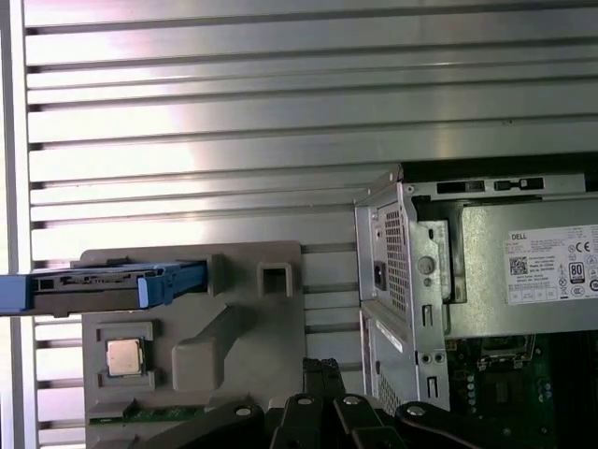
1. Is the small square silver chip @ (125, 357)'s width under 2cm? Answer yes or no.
no
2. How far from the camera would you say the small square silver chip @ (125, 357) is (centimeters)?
Looks like 34.3cm.
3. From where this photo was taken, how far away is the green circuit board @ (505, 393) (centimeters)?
The depth is 34.7cm.
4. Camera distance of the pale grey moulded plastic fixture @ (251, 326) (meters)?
Maybe 0.360m.
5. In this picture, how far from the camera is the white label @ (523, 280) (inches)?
Its depth is about 8.3in.
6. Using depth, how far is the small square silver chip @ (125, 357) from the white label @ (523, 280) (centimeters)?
They're about 33.3cm apart.
